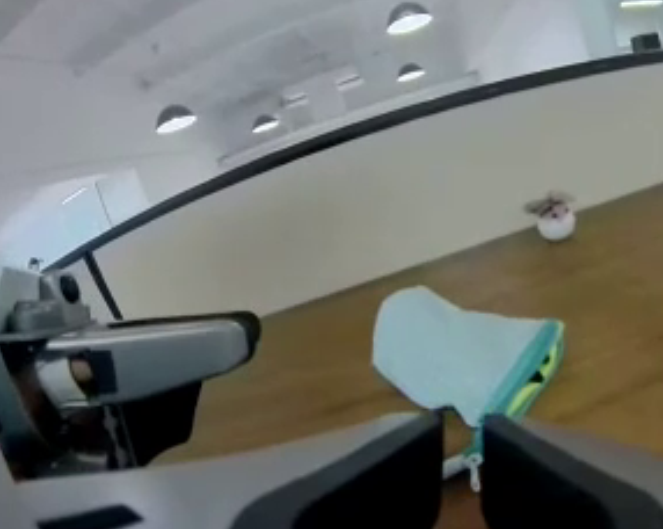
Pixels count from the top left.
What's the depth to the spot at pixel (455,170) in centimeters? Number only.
57.4

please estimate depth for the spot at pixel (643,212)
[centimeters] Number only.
41.5

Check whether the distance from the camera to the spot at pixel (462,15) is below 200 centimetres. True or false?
False

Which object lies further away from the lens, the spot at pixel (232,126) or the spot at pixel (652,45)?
spot at pixel (232,126)

